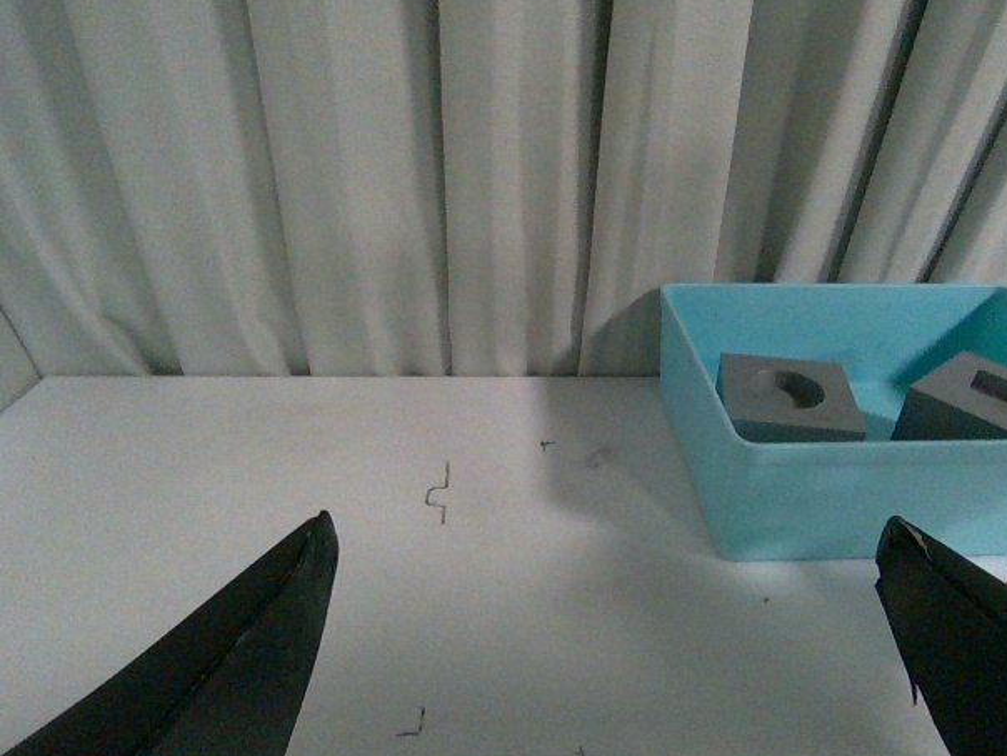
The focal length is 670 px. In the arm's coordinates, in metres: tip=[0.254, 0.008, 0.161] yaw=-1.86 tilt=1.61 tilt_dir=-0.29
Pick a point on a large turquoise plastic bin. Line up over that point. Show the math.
Large turquoise plastic bin: at (779, 499)
Spot straight below the gripper: below the image
Error right in the image ~ 0.148 m
Error up in the image ~ 0.243 m
Image right, in the arm's axes = (cos(yaw), sin(yaw)) = (cos(-1.86), sin(-1.86)) = (-0.285, -0.958)
Image up, in the arm's axes = (-sin(yaw), cos(yaw)) = (0.958, -0.285)
Move = error right * image right + error up * image up = 0.148 * (-0.285, -0.958) + 0.243 * (0.958, -0.285) = (0.191, -0.211) m
New position = tip + move = (0.254, 0.008) + (0.191, -0.211) = (0.445, -0.203) m
Distance to move = sqrt(0.191**2 + (-0.211)**2) = 0.285 m
Lined up before moving (within 0.02 m)? 0.285 >= 0.02, so no
